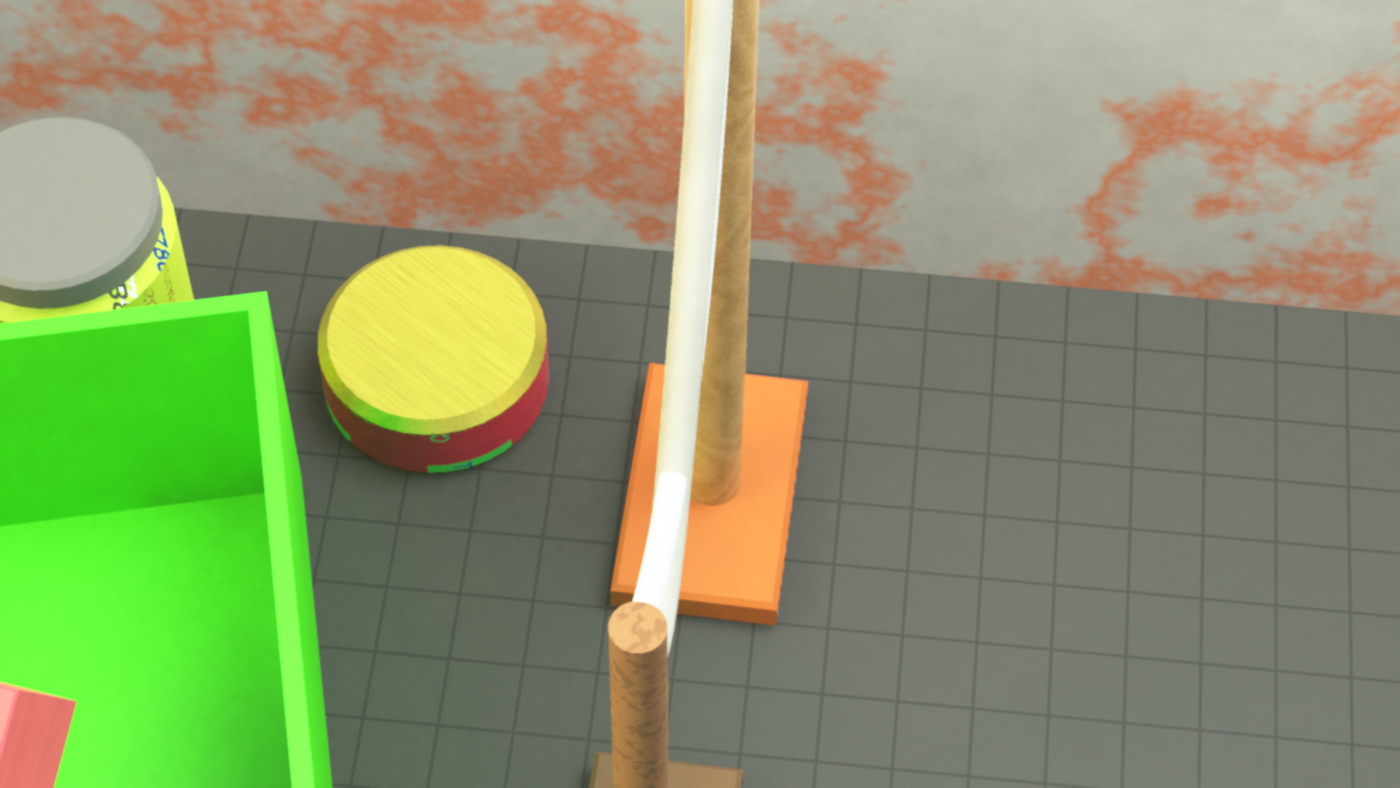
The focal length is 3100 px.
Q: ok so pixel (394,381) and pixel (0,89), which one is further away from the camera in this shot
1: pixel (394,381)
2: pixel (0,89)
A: 2: pixel (0,89)
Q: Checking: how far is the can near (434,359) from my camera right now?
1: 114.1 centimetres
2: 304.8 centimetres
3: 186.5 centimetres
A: 1: 114.1 centimetres
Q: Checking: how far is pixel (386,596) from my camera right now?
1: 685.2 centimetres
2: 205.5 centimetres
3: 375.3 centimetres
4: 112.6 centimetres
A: 4: 112.6 centimetres
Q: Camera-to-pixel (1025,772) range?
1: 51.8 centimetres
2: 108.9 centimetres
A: 2: 108.9 centimetres
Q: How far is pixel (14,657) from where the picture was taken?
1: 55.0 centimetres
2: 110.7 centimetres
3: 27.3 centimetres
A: 2: 110.7 centimetres
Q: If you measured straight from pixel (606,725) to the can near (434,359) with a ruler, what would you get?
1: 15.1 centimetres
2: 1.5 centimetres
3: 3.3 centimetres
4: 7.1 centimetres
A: 1: 15.1 centimetres
